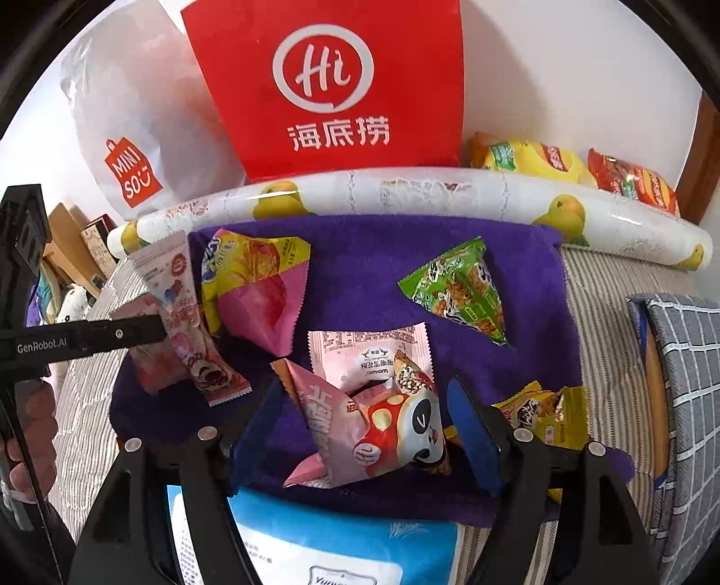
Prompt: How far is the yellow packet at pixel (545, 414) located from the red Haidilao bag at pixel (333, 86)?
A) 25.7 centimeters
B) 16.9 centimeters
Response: A

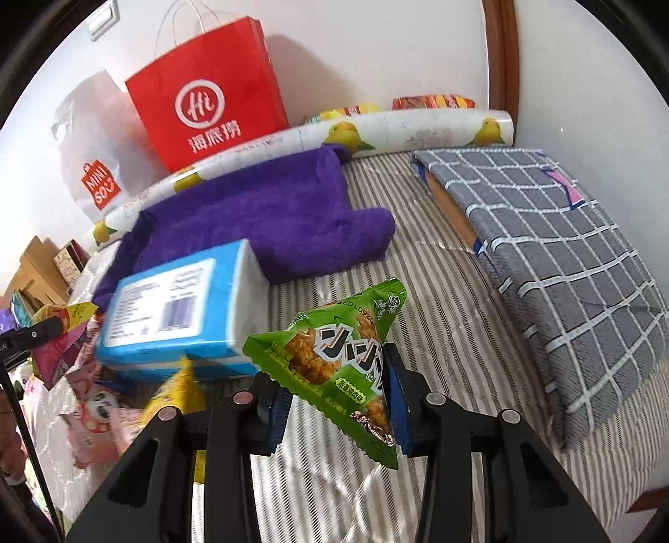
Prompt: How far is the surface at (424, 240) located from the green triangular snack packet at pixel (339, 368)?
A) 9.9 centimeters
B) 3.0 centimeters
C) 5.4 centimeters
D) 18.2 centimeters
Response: D

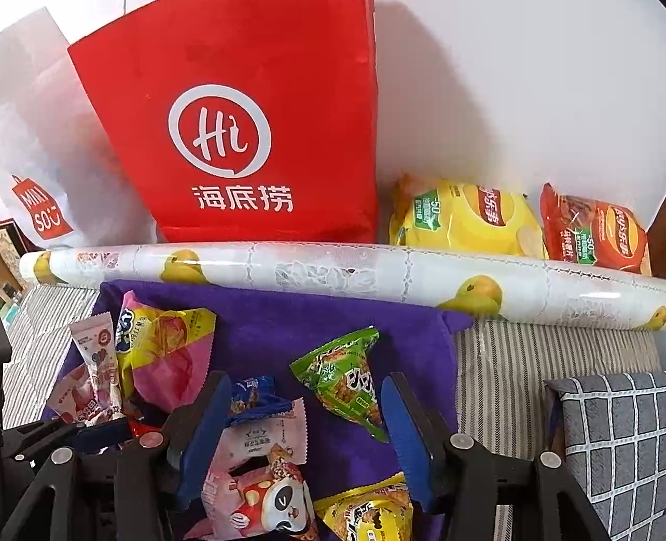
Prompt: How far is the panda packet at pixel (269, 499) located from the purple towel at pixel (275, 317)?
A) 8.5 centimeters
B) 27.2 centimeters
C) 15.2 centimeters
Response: C

